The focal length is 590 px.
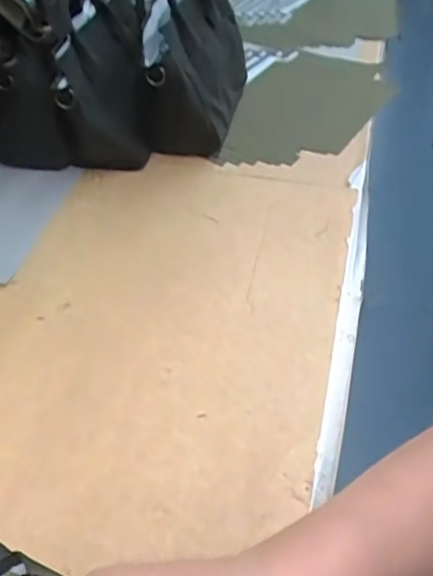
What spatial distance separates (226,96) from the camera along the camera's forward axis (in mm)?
917

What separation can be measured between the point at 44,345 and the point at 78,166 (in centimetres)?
31.4

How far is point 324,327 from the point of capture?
0.68 m

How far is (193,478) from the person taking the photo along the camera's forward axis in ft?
1.85

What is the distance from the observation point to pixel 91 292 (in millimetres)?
722

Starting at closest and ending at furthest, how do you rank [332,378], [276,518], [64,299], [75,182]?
[276,518], [332,378], [64,299], [75,182]

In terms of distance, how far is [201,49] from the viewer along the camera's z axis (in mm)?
856

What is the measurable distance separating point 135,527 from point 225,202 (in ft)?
1.48

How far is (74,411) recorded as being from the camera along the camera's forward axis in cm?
60.9

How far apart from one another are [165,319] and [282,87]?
2.415 ft

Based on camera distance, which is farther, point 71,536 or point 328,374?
point 328,374

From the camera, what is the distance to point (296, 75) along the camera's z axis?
1.18 meters

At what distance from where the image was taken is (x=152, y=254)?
0.76 m

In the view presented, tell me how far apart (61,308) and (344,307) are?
0.34m

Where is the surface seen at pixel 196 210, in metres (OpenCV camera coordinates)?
(-0.028, -0.108, 0.813)

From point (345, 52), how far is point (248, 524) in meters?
0.87

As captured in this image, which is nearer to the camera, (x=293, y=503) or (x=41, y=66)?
(x=293, y=503)

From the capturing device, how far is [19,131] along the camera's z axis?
2.705ft

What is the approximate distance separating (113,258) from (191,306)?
0.13 meters

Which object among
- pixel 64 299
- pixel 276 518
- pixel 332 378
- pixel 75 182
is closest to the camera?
pixel 276 518

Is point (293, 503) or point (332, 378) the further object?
point (332, 378)

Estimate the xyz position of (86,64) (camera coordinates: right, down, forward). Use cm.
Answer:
(-18.3, -31.5, 81.8)

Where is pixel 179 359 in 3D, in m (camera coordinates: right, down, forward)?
(-0.041, 0.081, 0.659)
